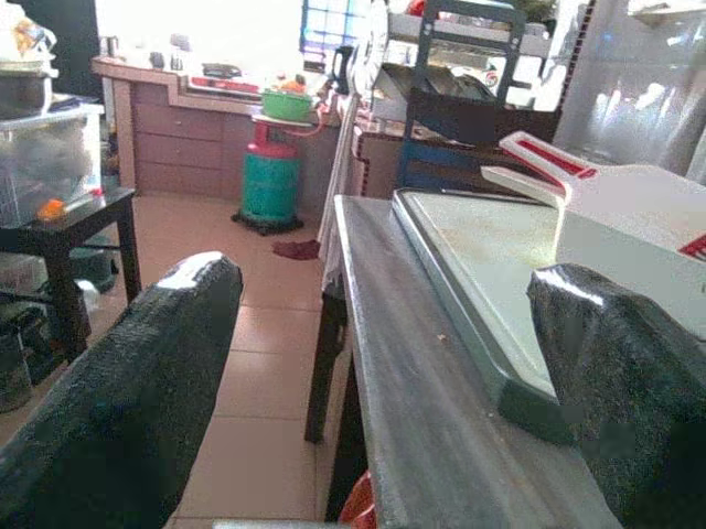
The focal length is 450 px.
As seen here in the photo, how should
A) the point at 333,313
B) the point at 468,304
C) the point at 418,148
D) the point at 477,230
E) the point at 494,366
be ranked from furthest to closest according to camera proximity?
1. the point at 418,148
2. the point at 333,313
3. the point at 477,230
4. the point at 468,304
5. the point at 494,366

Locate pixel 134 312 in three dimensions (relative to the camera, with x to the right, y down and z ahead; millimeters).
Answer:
(-34, 9, 70)

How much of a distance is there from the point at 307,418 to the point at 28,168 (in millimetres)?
845

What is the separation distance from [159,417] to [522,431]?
0.194 m

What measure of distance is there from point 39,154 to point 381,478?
1.159 meters

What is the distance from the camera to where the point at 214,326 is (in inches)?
3.32

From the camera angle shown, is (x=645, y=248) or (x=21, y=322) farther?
(x=21, y=322)

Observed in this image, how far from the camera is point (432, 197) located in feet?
1.730

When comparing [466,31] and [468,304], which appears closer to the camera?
[468,304]

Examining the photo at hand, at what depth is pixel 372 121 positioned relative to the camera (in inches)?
48.07

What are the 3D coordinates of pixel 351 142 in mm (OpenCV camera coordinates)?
(-4, -353, 1373)

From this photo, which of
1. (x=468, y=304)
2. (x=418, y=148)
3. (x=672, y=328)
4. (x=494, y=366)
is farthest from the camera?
(x=418, y=148)

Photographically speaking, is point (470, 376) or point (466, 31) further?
point (466, 31)

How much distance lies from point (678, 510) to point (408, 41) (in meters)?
1.230

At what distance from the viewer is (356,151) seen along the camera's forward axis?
4.023 feet

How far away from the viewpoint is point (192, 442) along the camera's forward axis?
0.249 feet

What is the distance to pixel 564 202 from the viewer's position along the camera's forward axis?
0.384 m

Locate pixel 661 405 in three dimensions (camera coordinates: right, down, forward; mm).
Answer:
(42, 20, 60)

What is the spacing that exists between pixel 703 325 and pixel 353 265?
0.243m

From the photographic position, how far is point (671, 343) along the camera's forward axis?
2.54 inches

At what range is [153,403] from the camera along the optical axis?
2.47 inches

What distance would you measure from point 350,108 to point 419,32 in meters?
0.309

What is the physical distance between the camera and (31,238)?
0.998 meters
